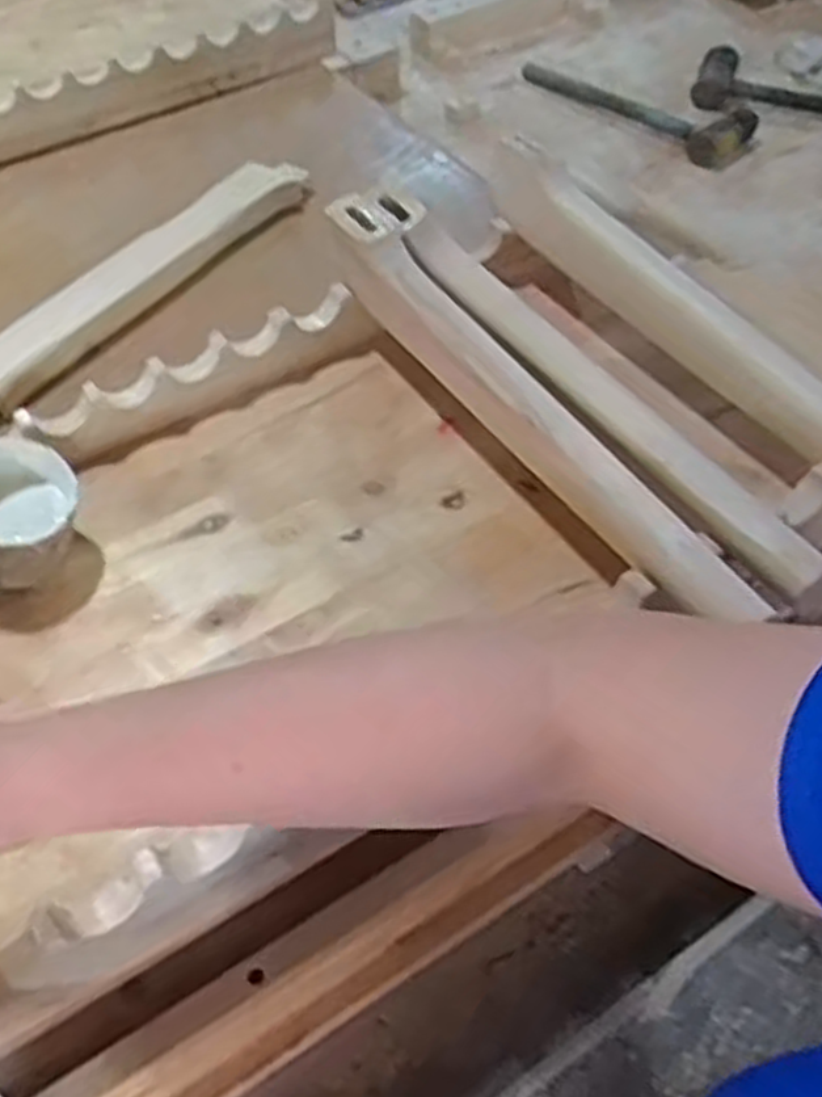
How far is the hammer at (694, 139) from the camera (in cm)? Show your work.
Edge pixels: (522, 76), (757, 124)
Actual span across the view ≈ 31.5 cm
Apparent span = √((757 - 522)² + (124 - 76)²) = 240 px
Focal length ≈ 1020 px
Depth = focal length · actual span / apparent span = 1020 · 31.5 / 240 = 133.9 cm
